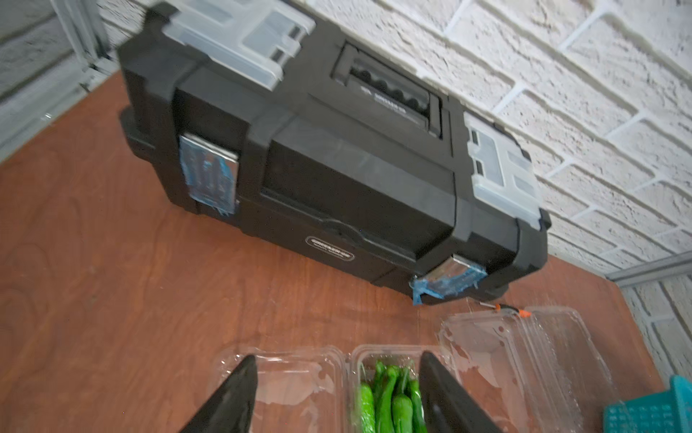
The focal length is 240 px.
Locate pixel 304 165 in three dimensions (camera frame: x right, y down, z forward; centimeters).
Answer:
(-2.9, -3.9, 18.7)

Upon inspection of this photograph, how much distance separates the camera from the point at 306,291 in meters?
0.306

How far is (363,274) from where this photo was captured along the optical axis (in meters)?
0.327

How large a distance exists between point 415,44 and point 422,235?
0.262 m

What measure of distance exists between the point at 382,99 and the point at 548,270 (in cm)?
54.1

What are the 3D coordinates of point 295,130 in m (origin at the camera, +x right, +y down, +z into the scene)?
(-0.034, -0.061, 0.178)

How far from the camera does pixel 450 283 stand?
0.856 feet

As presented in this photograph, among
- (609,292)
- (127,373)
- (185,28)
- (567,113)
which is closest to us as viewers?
(185,28)

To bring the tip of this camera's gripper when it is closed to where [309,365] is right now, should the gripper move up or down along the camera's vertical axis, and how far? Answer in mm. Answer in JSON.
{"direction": "down", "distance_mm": 102}

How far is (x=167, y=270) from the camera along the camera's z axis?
262 mm

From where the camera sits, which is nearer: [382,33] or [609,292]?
[382,33]

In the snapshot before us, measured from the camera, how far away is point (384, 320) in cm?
32.6

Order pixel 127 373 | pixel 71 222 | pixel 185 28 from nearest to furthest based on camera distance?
pixel 185 28
pixel 127 373
pixel 71 222

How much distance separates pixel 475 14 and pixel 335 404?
460mm

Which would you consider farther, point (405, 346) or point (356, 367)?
point (405, 346)

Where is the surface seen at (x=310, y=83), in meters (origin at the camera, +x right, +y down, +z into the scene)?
(-0.026, -0.104, 0.199)

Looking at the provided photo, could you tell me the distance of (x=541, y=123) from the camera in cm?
38.9

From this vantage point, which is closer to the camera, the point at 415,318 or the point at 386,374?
the point at 386,374

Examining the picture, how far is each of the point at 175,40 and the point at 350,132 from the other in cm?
13.6

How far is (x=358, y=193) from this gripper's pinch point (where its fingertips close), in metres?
0.126

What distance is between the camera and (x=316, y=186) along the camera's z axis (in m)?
0.202

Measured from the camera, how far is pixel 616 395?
42.0 centimetres

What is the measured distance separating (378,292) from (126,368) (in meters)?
0.276

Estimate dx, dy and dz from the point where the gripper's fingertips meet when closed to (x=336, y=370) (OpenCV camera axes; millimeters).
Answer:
(-6, 111, 183)

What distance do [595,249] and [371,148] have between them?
2.433 feet

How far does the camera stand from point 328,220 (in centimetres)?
22.8

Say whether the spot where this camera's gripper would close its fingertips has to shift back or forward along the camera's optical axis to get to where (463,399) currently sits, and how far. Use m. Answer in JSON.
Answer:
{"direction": "back", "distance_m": 0.027}
